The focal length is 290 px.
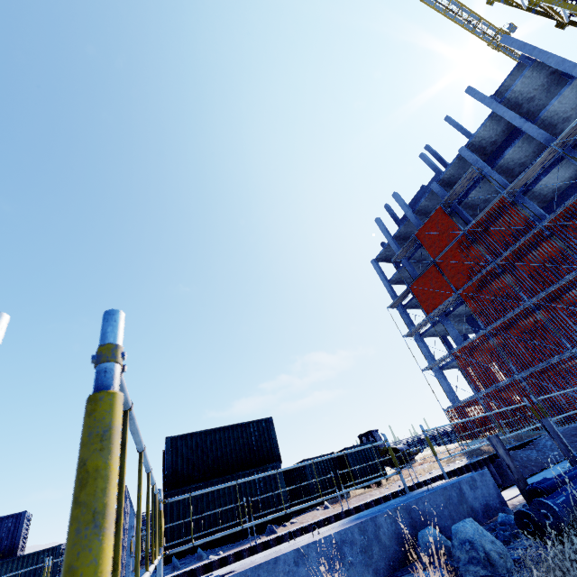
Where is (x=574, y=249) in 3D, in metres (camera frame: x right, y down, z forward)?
(19.13, -2.62, 19.28)

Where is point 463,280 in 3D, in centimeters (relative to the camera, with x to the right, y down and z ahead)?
(1585, -69, 2608)

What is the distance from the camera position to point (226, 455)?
52.1 feet

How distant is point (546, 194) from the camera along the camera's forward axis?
24.5 meters

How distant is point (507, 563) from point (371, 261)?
128 ft

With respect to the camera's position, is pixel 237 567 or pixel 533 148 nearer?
pixel 237 567

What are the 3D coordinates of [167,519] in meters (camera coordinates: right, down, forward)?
(-5.21, 9.94, 12.40)

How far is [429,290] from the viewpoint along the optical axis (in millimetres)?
29266

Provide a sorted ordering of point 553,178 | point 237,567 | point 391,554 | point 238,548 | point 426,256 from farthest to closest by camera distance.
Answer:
1. point 426,256
2. point 553,178
3. point 238,548
4. point 391,554
5. point 237,567

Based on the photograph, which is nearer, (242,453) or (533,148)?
(242,453)

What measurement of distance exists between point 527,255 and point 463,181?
859 centimetres

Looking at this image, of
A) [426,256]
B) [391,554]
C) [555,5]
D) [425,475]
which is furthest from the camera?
[426,256]

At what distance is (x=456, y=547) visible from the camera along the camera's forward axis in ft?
8.64

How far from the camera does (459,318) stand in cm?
3136

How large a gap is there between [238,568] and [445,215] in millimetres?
31038

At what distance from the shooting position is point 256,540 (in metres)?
10.4

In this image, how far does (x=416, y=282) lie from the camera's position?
30.8 m

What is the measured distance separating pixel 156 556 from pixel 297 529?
10.6 meters

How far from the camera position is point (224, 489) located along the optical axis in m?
13.7

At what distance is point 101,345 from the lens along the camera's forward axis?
2.26 ft

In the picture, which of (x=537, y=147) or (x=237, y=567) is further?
(x=537, y=147)

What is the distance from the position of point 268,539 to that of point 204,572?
7.65 feet

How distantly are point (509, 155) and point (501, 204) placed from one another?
5667 mm
